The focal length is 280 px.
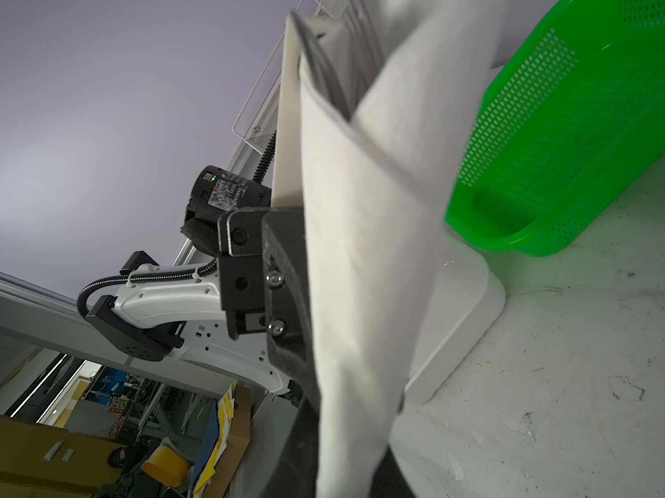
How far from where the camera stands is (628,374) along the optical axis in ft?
0.862

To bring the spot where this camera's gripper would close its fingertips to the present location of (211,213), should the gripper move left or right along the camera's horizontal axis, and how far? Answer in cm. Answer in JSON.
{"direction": "left", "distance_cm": 8.6}

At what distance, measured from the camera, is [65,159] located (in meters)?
0.582

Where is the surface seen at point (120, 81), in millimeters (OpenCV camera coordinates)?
(-433, -322, 564)

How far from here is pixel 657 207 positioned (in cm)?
29.6

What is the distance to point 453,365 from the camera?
15.59 inches

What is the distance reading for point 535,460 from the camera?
291 millimetres

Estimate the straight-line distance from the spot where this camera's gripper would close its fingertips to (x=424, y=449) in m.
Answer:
0.382

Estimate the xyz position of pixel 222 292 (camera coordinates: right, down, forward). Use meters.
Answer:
(-0.054, 0.020, 0.137)

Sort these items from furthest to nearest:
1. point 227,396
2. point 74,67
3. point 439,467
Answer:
point 227,396
point 74,67
point 439,467

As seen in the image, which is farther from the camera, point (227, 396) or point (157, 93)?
point (227, 396)

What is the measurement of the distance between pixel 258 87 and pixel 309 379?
0.669 meters

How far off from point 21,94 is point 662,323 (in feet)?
3.311

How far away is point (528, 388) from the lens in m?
0.322

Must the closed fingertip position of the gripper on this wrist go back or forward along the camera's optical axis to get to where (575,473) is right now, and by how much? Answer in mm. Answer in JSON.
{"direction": "forward", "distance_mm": 168}

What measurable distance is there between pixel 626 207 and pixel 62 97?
0.938m

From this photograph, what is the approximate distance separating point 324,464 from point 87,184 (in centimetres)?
77.9

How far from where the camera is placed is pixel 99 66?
548mm

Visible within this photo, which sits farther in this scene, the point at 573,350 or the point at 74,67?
the point at 74,67

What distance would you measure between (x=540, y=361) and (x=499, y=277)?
0.119 m

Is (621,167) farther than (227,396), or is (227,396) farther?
(227,396)

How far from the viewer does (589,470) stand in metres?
0.257

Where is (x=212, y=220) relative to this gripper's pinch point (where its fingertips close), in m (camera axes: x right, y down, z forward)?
(-0.086, -0.067, 0.107)

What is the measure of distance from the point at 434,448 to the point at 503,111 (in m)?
0.503

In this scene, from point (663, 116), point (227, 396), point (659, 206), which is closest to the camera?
point (663, 116)

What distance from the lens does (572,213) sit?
12.40 inches

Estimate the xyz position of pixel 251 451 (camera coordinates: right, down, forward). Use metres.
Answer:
(-0.222, 0.519, 0.779)
